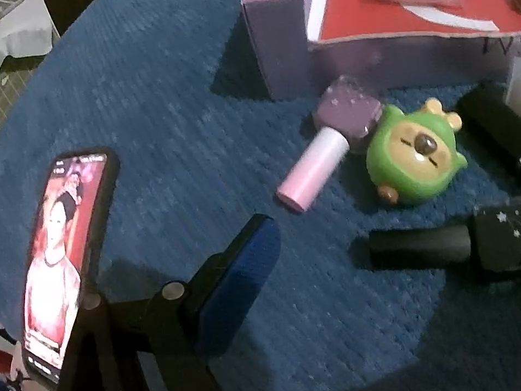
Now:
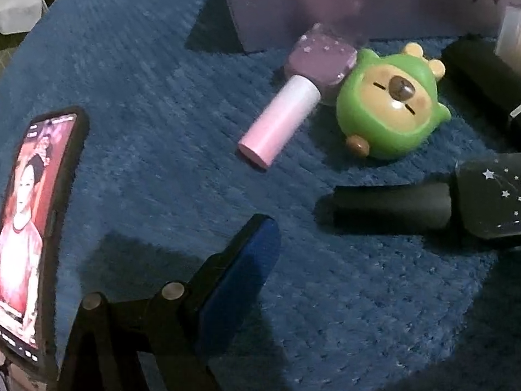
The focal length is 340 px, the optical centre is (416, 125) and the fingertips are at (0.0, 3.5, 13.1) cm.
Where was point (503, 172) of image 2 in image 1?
[514, 214]
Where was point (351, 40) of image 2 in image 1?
[372, 91]
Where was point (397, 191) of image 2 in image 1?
[422, 232]
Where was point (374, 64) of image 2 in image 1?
[399, 121]
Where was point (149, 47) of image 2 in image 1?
[173, 88]
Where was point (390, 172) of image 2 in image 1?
[414, 214]
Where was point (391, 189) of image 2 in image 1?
[417, 231]
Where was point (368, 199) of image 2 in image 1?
[397, 240]
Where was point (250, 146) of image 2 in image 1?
[287, 194]
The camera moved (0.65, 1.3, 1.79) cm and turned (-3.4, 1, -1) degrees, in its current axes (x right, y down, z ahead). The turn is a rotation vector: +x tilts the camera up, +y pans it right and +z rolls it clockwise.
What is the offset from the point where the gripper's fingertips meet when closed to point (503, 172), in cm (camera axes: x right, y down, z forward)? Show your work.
Match in image 1: (514, 214)
Lens distortion: too large to triangulate
Depth by eye ≈ 12.0 cm
Right of the camera = (x − centre x) × depth ÷ focal length = (503 − 416) × 12.0 ÷ 340 = 3.1 cm
Down from the camera = (y − centre y) × depth ÷ focal length = (172 − 125) × 12.0 ÷ 340 = 1.7 cm
From the fingertips = (right, down, depth) − fingertips = (3.1, 1.7, 12.0) − (0.0, 3.5, 13.1) = (3.1, -1.8, -1.1) cm
Would closing now pinch that exact spot? no
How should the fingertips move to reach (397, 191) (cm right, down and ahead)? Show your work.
Match in image 1: (422, 232)
Lens distortion: too large to triangulate
Depth by eye ≈ 11.9 cm
Right of the camera = (x − centre x) × depth ÷ focal length = (397 − 416) × 11.9 ÷ 340 = -0.7 cm
Down from the camera = (y − centre y) × depth ÷ focal length = (191 − 125) × 11.9 ÷ 340 = 2.3 cm
From the fingertips = (right, down, depth) − fingertips = (-0.7, 2.3, 11.9) − (0.0, 3.5, 13.1) = (-0.7, -1.2, -1.2) cm
Would closing now pinch that exact spot? maybe
